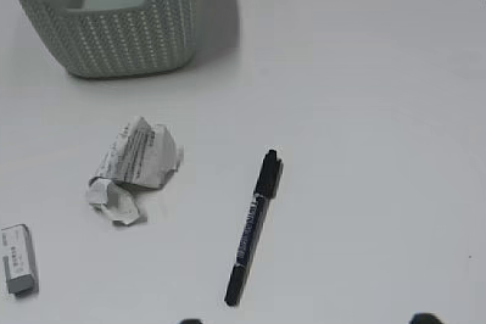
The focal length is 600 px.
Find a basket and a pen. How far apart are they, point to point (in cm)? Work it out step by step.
Basket: pixel (116, 23), depth ≈ 47.2 cm
Pen: pixel (271, 167), depth ≈ 44.4 cm
Gap in the image plane ≈ 16.9 cm
Depth gap = 47.2 - 44.4 = 2.8 cm
Straight-line distance = √(gap in the image plane² + depth gap²) = √(16.9² + 2.8²) = 17.1 cm
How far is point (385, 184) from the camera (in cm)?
44.5
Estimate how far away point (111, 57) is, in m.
0.500
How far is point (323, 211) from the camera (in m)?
0.430
